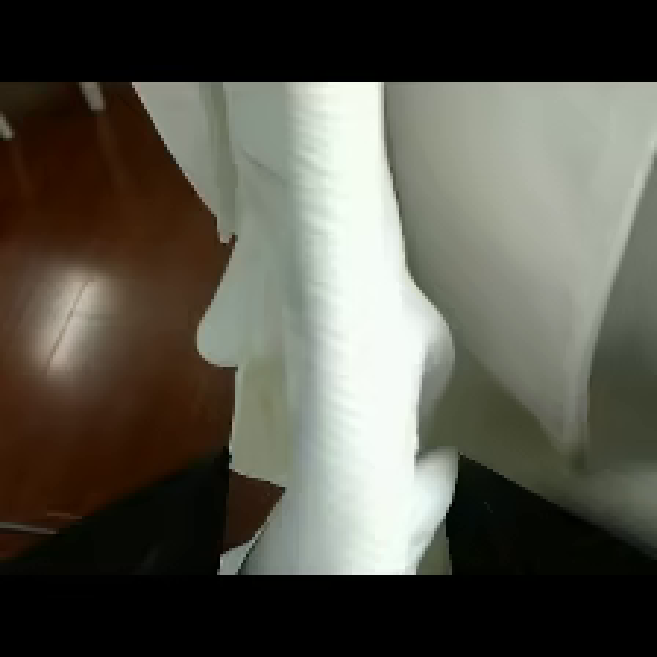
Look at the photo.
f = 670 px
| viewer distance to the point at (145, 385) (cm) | 73.7 |
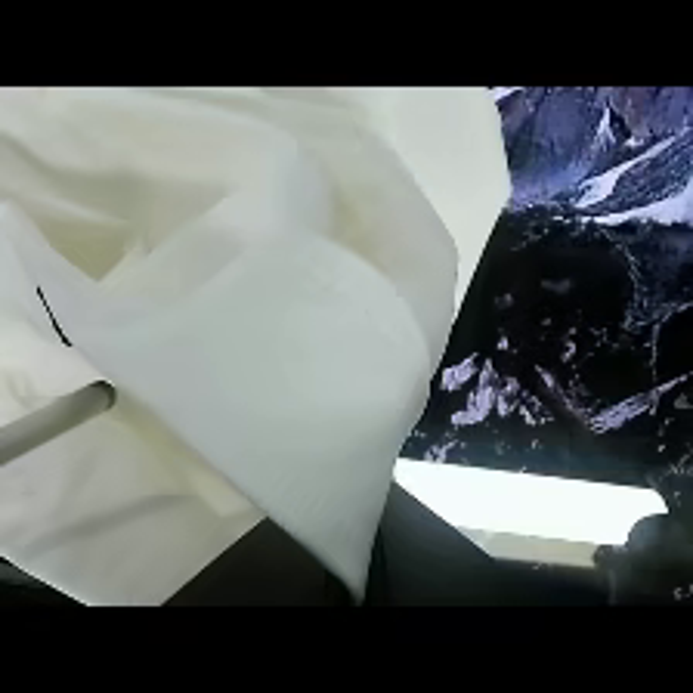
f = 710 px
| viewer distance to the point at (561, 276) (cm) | 44.1 |
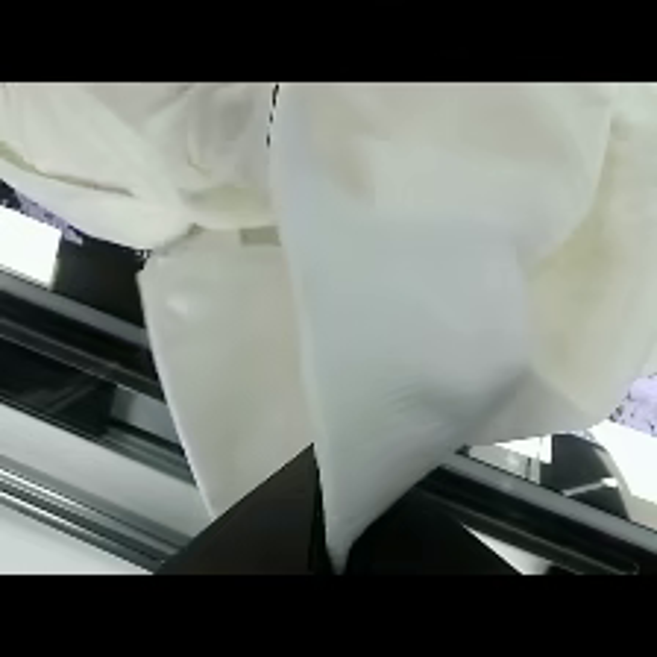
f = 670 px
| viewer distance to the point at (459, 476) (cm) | 40.3 |
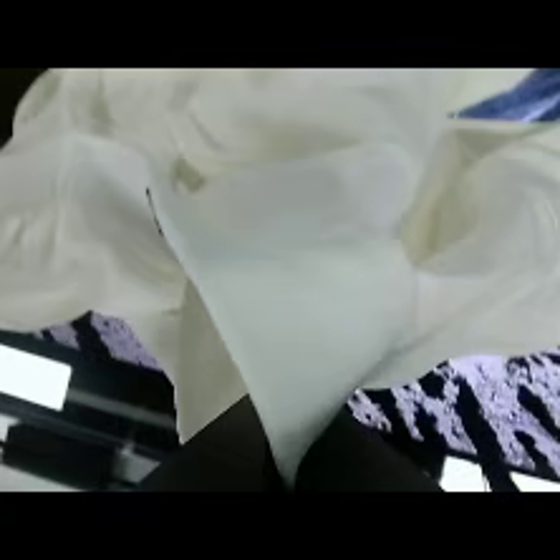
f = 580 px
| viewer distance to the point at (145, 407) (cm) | 47.9 |
